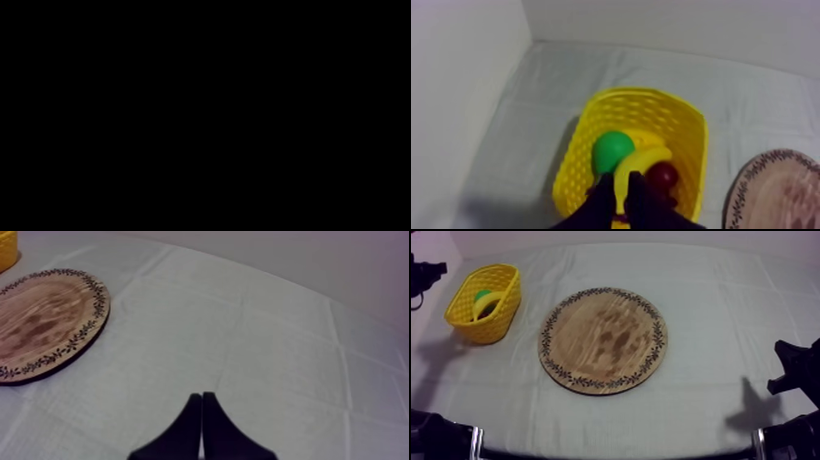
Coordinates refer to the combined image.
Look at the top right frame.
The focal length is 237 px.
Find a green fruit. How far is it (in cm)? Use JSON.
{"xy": [612, 151], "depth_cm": 37.9}
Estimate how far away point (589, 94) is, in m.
0.522
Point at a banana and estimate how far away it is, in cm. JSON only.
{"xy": [641, 162], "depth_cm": 35.8}
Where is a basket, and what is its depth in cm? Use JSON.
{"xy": [688, 140], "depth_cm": 38.2}
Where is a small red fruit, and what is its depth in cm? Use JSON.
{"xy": [663, 175], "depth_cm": 36.3}
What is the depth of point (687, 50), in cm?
58.1
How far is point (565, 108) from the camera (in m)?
0.506
